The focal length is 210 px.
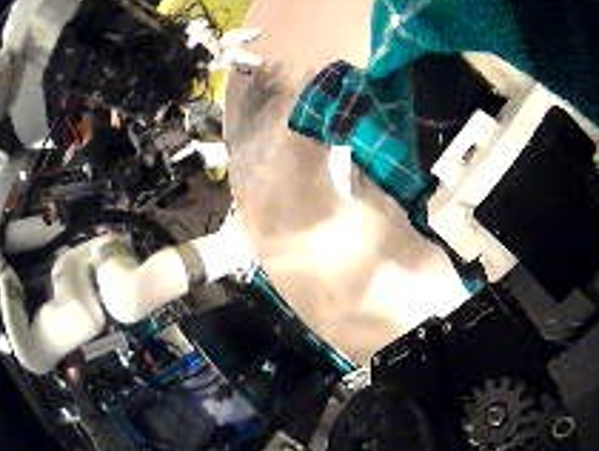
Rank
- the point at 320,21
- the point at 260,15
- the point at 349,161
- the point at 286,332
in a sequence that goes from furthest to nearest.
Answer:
1. the point at 286,332
2. the point at 260,15
3. the point at 320,21
4. the point at 349,161

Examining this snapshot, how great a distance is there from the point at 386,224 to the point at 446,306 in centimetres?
13.0

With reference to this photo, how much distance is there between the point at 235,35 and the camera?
7.29 inches

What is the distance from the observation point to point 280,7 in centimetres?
24.4

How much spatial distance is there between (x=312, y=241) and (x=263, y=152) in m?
0.156

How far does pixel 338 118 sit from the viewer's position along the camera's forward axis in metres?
0.169

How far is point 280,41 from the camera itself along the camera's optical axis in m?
0.260

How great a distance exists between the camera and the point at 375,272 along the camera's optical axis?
0.880 feet

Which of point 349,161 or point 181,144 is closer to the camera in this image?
point 349,161

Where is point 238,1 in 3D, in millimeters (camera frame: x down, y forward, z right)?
(-767, 518, -287)

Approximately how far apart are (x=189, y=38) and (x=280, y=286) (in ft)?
1.243

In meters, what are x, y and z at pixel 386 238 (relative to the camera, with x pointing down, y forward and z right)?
(0.018, 0.245, 0.102)

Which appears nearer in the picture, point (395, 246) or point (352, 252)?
point (395, 246)

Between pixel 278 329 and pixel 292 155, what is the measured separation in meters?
0.399

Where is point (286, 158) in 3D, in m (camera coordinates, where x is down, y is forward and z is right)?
(-0.095, 0.306, -0.021)

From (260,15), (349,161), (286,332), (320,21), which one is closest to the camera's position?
(349,161)

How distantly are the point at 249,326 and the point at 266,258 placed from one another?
0.267 m

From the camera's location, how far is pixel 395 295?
0.852ft

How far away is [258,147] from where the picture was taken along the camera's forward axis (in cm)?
33.9

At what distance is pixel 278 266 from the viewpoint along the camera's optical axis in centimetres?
38.3

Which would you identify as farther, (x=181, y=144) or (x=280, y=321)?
(x=280, y=321)

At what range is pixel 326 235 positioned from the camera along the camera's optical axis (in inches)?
11.75

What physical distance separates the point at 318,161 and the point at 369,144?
115 mm
